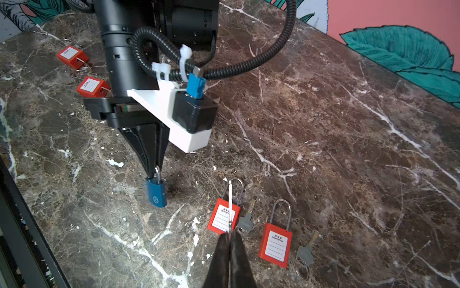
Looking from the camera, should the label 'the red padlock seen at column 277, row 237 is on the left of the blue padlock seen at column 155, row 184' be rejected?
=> yes
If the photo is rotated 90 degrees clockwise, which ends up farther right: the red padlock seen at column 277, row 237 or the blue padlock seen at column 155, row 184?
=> the blue padlock
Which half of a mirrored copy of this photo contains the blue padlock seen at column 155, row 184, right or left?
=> right
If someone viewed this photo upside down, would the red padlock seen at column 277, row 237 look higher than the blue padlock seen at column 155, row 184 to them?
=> yes
